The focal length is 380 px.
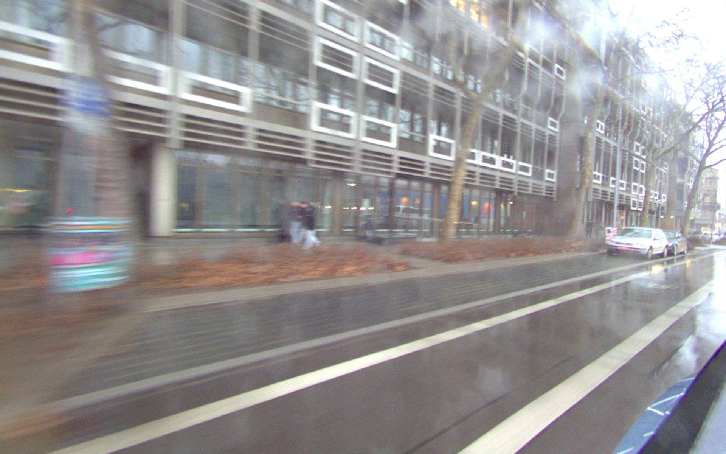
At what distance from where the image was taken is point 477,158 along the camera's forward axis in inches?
897

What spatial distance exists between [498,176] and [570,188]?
9944 mm

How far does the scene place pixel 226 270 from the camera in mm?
7592

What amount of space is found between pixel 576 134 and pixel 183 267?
105ft

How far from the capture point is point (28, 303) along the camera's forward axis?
4.74 m

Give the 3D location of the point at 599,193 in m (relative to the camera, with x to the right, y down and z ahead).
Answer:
(21.75, -2.53, 33.78)

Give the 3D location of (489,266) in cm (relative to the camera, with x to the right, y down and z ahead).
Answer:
(398, 126, 1135)

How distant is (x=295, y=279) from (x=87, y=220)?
394 cm

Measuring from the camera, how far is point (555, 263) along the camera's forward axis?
43.6ft

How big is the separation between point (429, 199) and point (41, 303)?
64.0ft

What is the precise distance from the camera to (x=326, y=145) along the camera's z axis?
50.1 feet

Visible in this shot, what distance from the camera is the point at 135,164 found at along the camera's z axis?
1406 cm

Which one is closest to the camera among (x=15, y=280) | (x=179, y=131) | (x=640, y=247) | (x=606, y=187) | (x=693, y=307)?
(x=15, y=280)

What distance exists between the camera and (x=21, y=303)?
16.4 ft

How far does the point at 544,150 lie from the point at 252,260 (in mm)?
30023

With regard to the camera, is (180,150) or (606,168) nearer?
(180,150)

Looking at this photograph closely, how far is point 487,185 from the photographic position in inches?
1016

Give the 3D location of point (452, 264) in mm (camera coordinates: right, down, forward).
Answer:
(2862, 1215, 11366)

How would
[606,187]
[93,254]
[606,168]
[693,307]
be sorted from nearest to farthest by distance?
[93,254] < [693,307] < [606,187] < [606,168]

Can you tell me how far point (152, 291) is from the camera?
619cm

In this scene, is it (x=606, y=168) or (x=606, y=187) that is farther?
(x=606, y=168)

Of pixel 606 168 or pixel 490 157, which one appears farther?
pixel 606 168

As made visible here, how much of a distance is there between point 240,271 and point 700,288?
10.7 m
